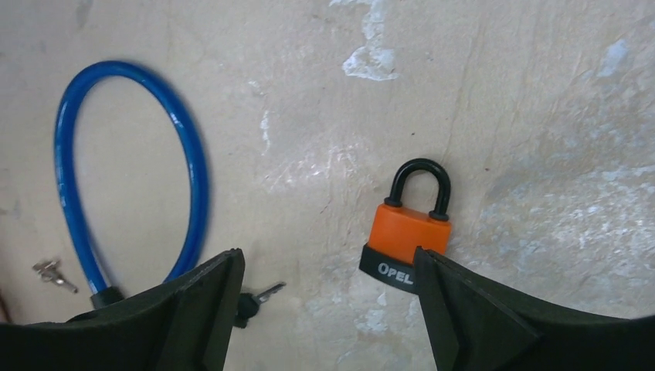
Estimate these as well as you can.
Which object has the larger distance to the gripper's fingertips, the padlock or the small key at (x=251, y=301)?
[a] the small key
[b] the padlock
[a]

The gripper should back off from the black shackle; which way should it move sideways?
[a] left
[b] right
[a]

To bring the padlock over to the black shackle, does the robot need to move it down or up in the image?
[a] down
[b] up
[b]

